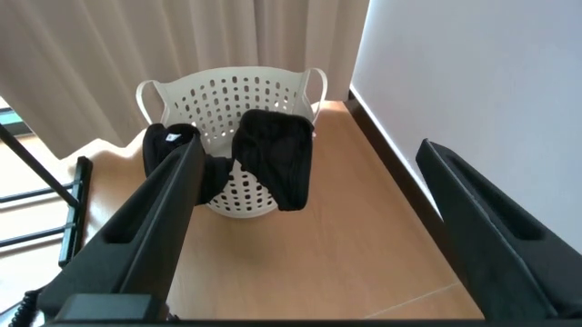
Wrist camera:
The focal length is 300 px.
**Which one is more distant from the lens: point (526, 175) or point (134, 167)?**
point (134, 167)

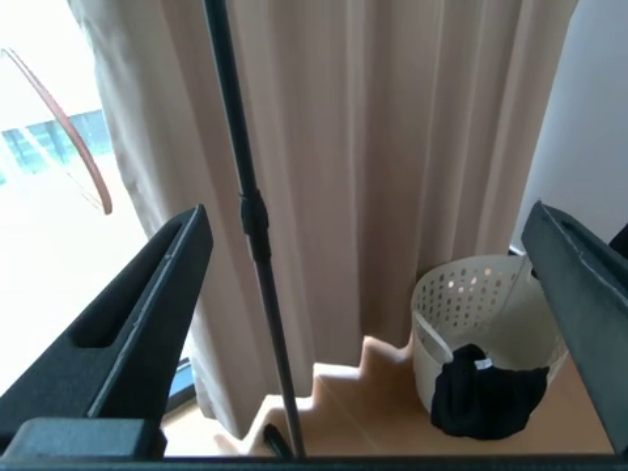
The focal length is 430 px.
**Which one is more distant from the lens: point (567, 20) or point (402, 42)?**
point (567, 20)

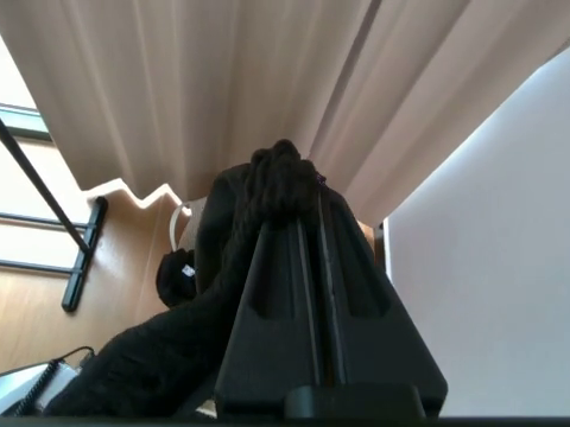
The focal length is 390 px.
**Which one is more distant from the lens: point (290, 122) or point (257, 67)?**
point (290, 122)

